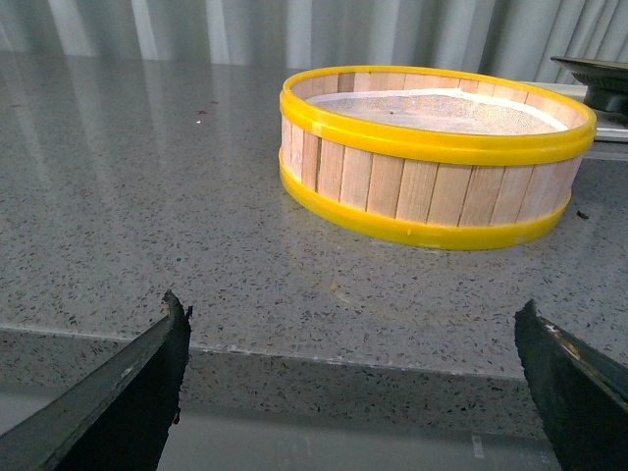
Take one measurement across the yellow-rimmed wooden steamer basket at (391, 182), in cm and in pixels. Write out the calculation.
Real size: about 18.7 cm
Opposite edges: (281, 139), (574, 175)
Apparent size = sqrt((574 - 281)^2 + (175 - 139)^2) = 295 px
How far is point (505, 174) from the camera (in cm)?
20.7
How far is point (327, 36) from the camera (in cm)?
72.2
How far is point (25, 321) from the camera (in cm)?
17.1
